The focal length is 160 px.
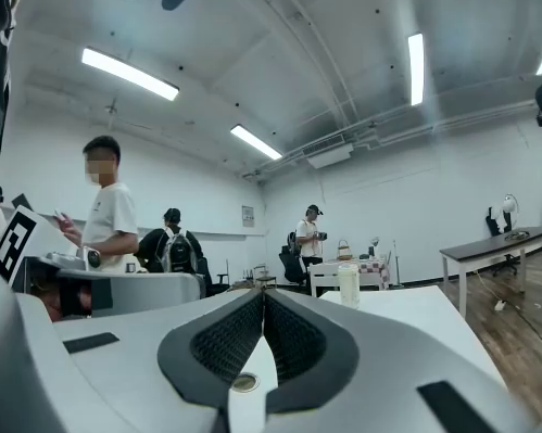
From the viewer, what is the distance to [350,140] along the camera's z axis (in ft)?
9.767

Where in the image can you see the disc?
[242,383]

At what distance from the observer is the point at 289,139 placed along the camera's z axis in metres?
3.429

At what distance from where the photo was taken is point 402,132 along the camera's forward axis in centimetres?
232.5

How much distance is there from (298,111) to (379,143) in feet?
5.742

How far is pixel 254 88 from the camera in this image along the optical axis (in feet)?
6.975

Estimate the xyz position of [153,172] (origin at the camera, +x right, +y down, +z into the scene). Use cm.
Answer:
(-213.4, -78.5, 250.0)

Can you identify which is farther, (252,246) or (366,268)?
(252,246)

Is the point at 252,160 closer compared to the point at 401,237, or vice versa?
the point at 401,237

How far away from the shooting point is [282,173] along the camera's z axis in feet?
15.037

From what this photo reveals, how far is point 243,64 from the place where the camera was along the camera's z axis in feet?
5.649

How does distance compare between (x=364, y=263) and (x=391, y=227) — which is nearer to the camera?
(x=364, y=263)

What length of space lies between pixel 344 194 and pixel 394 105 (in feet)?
7.521

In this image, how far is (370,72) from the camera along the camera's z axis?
1.915m

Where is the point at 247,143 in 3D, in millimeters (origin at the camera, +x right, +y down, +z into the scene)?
(-525, -1609, 3371)

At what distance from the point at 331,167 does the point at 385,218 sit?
67.03 inches

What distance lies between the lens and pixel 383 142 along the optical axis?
2662 mm

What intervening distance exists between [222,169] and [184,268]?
2864mm
